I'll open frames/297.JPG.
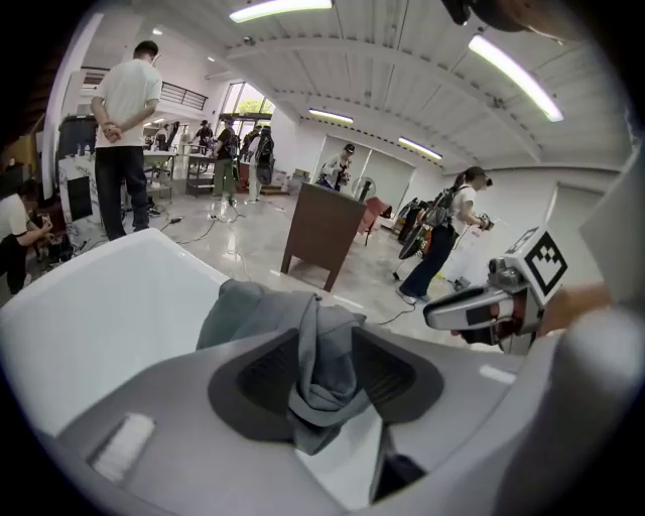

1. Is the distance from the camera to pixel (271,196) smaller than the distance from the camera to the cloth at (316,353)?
No
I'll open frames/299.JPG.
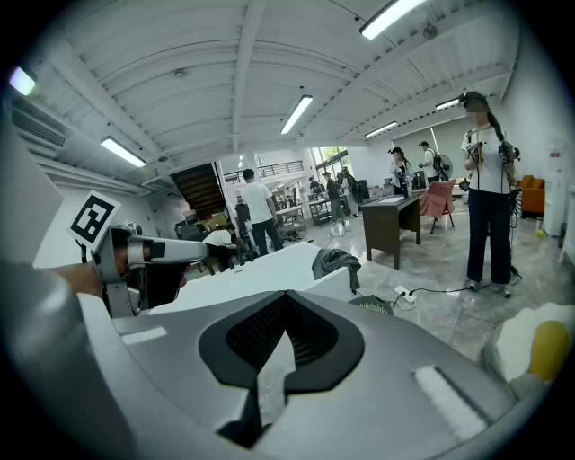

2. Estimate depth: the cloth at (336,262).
The cloth at (336,262) lies at roughly 82 centimeters from the camera.
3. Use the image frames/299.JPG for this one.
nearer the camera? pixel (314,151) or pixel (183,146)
Between pixel (314,151) and pixel (183,146), the lens is nearest to pixel (183,146).
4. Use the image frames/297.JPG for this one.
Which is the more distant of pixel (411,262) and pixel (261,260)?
From the camera's viewpoint, the farther of pixel (411,262) and pixel (261,260) is pixel (411,262).
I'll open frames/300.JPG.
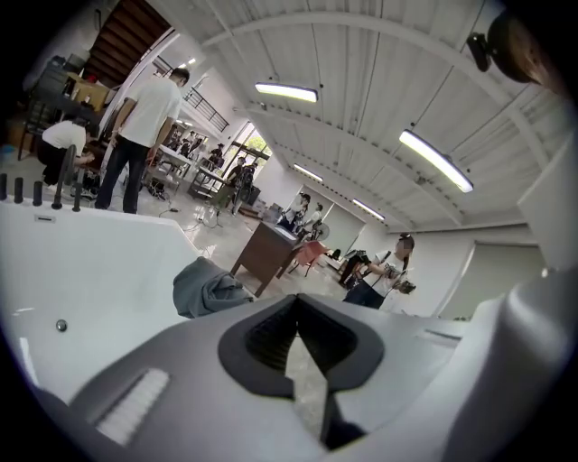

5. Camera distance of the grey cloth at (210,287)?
From where the picture was taken, the grey cloth at (210,287) is about 47 centimeters away.
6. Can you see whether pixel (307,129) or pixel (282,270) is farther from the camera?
Between pixel (307,129) and pixel (282,270), the greater distance from the camera belongs to pixel (307,129).
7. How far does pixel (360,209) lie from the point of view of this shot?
Along the camera's viewing axis, pixel (360,209) is 413 centimeters out.
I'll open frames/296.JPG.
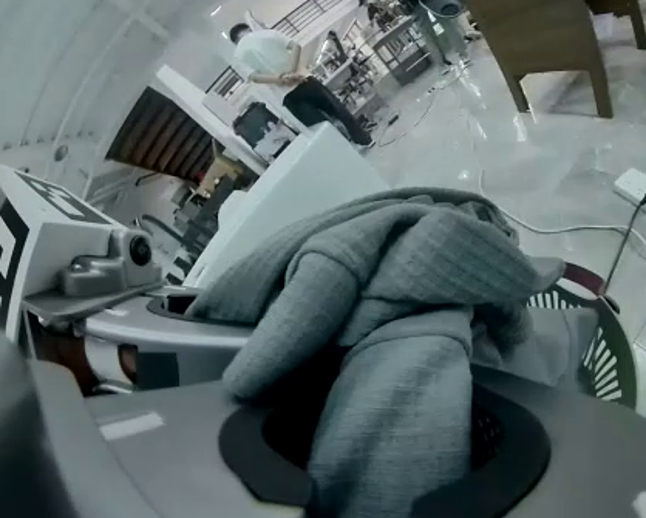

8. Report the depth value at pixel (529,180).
The z-distance from the camera to pixel (529,180) is 54 centimeters.
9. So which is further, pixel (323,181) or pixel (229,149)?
Between pixel (323,181) and pixel (229,149), the one lying at greater depth is pixel (229,149).
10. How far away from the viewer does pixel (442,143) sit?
From the viewpoint of this photo, pixel (442,143) is 108 centimeters away.
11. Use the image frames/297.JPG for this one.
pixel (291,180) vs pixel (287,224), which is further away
Checking pixel (291,180) against pixel (287,224), the farther from the camera turns out to be pixel (291,180).
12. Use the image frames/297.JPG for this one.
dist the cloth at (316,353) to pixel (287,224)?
Measured in 3D, the distance from the cloth at (316,353) to pixel (287,224) is 230 centimeters.
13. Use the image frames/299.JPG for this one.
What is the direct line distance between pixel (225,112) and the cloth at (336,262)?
Straight-line distance, pixel (225,112) to the cloth at (336,262): 280 centimeters.
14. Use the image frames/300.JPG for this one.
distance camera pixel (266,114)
Relative to the camera, pixel (266,114) sits at a depth of 248 centimeters.
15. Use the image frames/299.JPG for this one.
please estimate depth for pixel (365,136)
The distance between the lens and pixel (365,136) is 363 centimeters.
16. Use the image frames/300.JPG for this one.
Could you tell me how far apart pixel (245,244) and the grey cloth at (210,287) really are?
The estimated distance from the grey cloth at (210,287) to pixel (245,244) is 216 centimeters.
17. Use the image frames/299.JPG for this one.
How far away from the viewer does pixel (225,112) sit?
Pixel (225,112) has a depth from the camera of 184 centimeters.
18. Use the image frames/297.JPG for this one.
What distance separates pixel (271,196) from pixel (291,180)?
A straight line from pixel (271,196) to pixel (291,180) would be 118 centimeters long.
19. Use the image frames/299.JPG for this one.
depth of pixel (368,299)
Pixel (368,299) sits 77 centimeters from the camera.
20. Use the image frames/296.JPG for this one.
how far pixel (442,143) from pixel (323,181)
distance from pixel (442,143) to pixel (323,181) is roughly 119 centimeters
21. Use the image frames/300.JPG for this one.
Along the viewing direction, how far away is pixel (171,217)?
The image puts pixel (171,217) at a depth of 158 centimeters.
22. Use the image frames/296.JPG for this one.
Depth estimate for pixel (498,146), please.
The distance between the lens and pixel (498,146) is 72 centimeters.
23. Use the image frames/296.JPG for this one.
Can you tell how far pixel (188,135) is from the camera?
The distance from the camera to pixel (188,135) is 384 centimeters.
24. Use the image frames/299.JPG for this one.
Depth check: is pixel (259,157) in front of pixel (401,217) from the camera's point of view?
No
